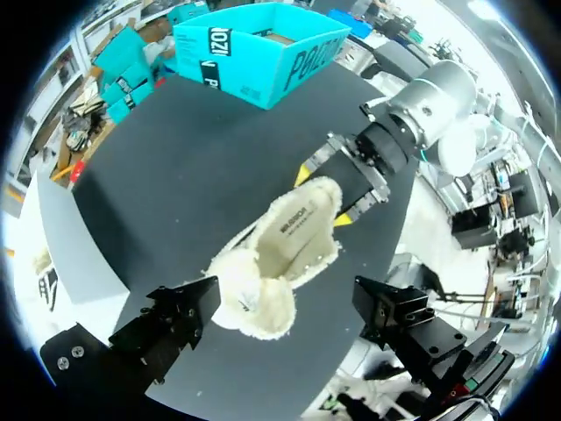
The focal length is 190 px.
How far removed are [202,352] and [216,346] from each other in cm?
2.7

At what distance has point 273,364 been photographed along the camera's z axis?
235mm

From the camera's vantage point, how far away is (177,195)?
0.852 ft

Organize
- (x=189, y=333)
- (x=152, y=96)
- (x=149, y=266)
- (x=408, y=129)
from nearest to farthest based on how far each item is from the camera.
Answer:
(x=189, y=333) < (x=408, y=129) < (x=149, y=266) < (x=152, y=96)

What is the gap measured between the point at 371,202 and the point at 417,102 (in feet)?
0.567

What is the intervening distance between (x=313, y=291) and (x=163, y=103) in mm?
481

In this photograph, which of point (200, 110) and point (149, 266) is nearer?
point (149, 266)

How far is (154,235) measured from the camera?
0.775 feet

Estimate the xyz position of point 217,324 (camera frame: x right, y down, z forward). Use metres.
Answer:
(-0.103, 0.165, 0.232)

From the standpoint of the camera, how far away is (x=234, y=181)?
0.949ft

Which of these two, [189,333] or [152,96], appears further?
[152,96]

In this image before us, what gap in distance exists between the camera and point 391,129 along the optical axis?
195 millimetres

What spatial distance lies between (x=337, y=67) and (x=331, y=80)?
117 millimetres

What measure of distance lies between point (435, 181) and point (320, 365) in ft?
6.682

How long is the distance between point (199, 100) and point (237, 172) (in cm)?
20.0

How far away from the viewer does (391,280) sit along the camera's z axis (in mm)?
906

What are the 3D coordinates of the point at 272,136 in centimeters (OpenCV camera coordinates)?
(-2.5, -14.9, 32.7)

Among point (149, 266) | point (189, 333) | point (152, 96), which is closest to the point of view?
point (189, 333)

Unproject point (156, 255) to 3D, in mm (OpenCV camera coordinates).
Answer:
(-199, 62, 231)

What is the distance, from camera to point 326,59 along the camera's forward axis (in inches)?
14.97

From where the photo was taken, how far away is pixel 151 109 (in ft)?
0.896

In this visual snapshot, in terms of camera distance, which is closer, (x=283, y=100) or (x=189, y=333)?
(x=189, y=333)

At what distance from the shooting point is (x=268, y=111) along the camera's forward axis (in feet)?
1.112
